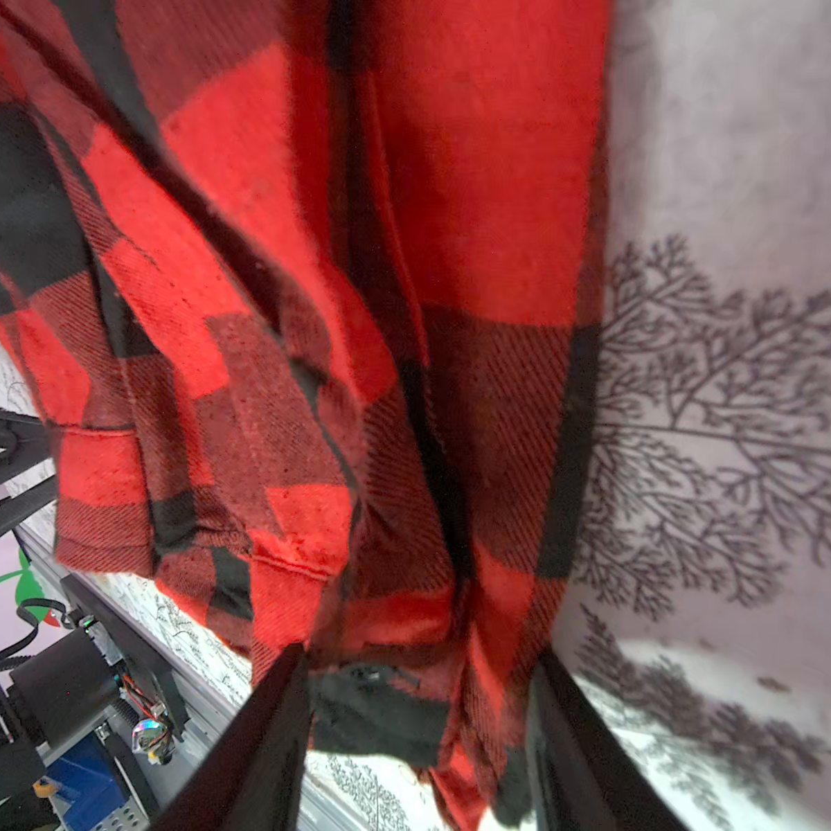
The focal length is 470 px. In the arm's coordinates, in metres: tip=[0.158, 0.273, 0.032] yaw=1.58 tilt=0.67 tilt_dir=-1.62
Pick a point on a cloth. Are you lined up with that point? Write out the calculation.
Cloth: at (274, 206)
Spot straight below the gripper: (411, 671)
Offset right in the image: about -0.012 m
Offset up in the image: about 0.082 m
Image right, in the arm's axes = (cos(yaw), sin(yaw)) = (cos(1.58), sin(1.58)) = (-0.009, 1.000)
Image up, in the arm's axes = (-sin(yaw), cos(yaw)) = (-1.000, -0.009)
Move = offset right * image right + offset up * image up = -0.012 * (-0.009, 1.000) + 0.082 * (-1.000, -0.009) = (-0.082, -0.013) m
New position = tip + move = (0.158, 0.273) + (-0.082, -0.013) = (0.076, 0.260) m
Length of the move = sqrt((-0.082)^2 + (-0.013)^2) = 0.083 m
Lined up (within 0.02 m)? 0.083 >= 0.02, so no
